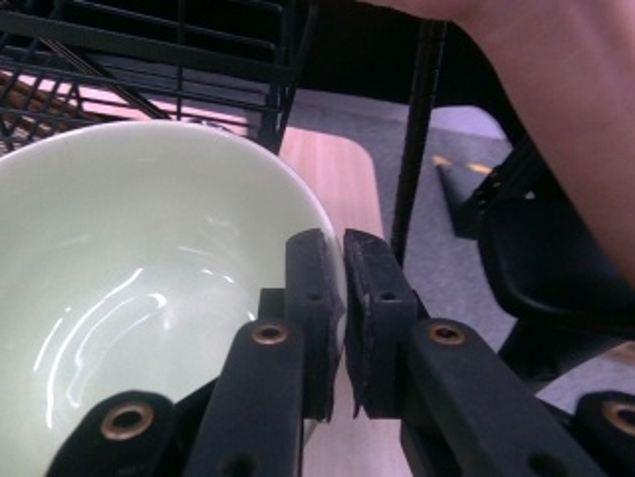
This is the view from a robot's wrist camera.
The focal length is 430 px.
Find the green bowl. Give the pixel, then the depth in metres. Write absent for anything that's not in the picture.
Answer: (70, 299), 0.16 m
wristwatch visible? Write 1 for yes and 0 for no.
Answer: 0
